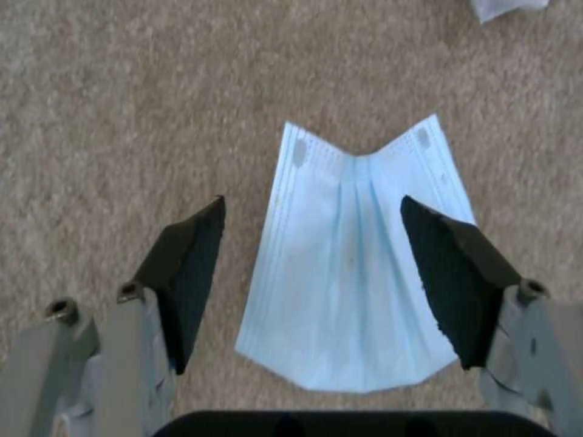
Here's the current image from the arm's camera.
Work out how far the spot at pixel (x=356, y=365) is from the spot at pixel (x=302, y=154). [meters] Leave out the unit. 0.084
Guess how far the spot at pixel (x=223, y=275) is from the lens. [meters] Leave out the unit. 0.153
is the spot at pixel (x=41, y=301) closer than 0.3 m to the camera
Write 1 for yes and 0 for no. 1
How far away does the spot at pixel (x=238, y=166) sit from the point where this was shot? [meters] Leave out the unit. 0.151
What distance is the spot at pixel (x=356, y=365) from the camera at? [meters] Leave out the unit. 0.147
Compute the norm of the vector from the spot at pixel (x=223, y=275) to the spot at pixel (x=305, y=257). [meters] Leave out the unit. 0.044
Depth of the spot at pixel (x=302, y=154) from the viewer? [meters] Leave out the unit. 0.151
